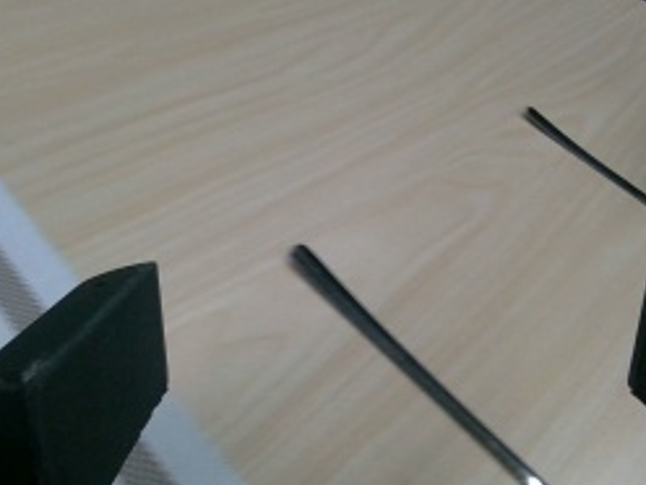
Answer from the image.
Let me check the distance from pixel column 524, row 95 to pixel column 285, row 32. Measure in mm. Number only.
151
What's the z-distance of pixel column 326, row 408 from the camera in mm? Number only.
193
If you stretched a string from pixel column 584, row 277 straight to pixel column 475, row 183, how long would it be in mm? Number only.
69
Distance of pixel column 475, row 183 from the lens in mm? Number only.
281
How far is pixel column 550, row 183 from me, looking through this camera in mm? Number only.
290
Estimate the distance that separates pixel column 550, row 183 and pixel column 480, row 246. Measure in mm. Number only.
68
